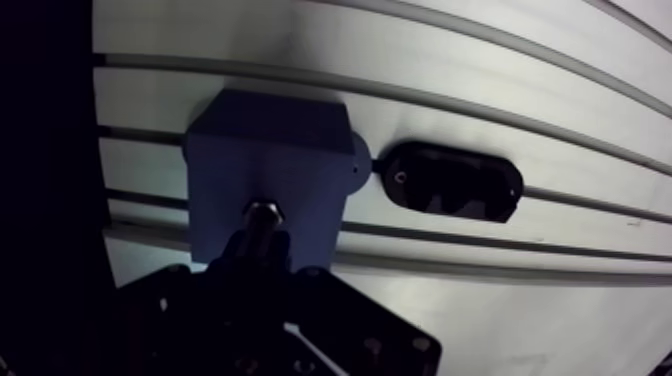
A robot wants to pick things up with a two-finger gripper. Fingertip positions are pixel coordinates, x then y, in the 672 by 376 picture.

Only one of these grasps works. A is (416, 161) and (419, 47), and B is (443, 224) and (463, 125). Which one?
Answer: B

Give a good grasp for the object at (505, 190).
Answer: [[421, 221], [505, 134]]

